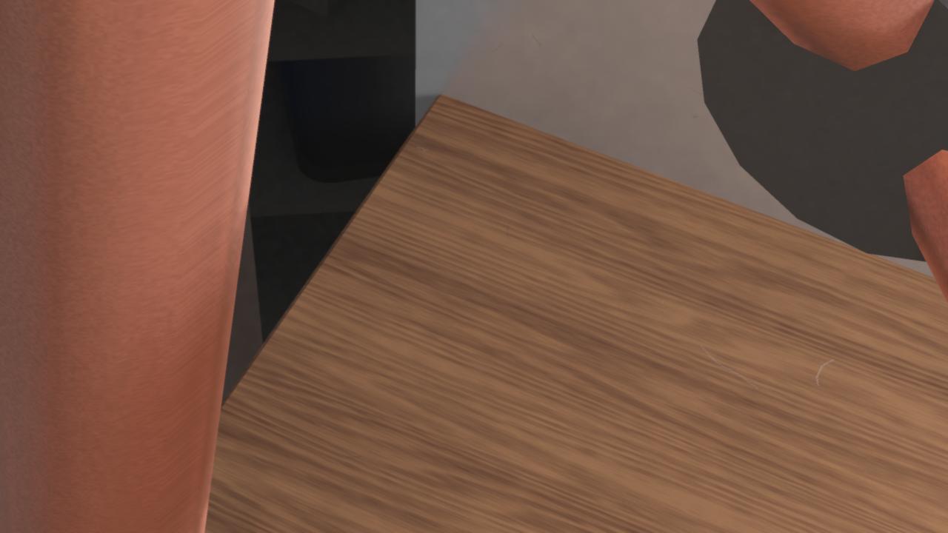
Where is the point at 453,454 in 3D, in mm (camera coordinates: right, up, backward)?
(-7, -66, -695)

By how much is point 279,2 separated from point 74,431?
3.963 feet

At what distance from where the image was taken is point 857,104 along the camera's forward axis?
0.337m

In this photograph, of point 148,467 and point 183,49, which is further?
point 148,467

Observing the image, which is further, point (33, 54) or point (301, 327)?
point (301, 327)

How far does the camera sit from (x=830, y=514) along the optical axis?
683mm

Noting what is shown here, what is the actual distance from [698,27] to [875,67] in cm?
38.8

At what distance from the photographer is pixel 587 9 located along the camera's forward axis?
0.733m

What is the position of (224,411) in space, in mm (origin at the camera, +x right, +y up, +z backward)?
(-89, -52, -704)

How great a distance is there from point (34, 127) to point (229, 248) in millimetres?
58

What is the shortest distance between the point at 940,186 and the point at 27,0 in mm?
156

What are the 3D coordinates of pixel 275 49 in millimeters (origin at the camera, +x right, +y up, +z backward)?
(-153, 167, -1522)

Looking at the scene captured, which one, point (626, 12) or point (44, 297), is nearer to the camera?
point (44, 297)

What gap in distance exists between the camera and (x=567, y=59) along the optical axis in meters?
0.757

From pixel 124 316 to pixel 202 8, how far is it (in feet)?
0.259

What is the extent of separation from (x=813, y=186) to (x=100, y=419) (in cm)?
13.8

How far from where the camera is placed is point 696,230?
76.3 cm

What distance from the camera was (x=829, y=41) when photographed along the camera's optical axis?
32.2 cm

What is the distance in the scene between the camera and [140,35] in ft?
0.901

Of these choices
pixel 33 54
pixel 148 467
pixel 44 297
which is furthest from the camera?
pixel 148 467

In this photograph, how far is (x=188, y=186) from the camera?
311 mm

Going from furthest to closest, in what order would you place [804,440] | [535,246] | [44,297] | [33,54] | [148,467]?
[535,246]
[804,440]
[148,467]
[44,297]
[33,54]

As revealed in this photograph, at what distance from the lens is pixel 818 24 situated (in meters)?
0.317
